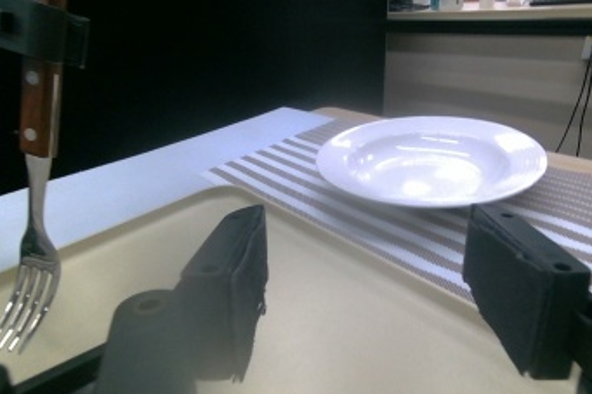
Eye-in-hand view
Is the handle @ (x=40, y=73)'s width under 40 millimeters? Yes
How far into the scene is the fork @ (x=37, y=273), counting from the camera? 212 millimeters
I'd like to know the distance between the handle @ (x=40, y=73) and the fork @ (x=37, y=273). 113 millimeters
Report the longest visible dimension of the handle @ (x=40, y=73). 44 millimeters
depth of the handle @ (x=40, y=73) 168 millimeters
